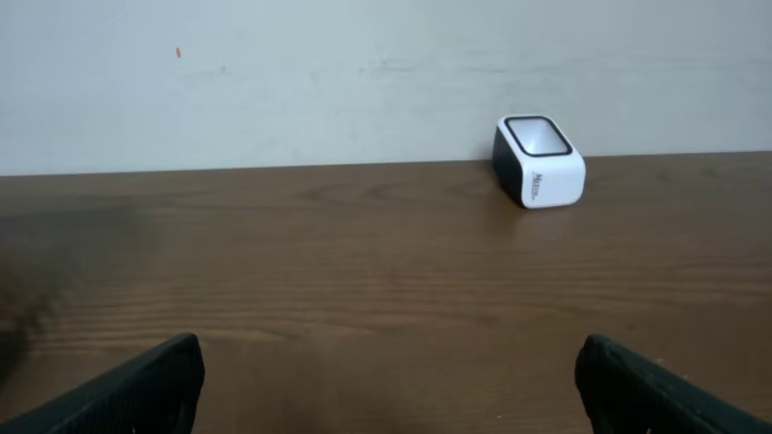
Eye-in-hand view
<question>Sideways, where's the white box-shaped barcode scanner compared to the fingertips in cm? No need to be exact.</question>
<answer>18 centimetres right.</answer>
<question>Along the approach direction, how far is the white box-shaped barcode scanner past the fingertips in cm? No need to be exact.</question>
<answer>Approximately 38 centimetres.</answer>
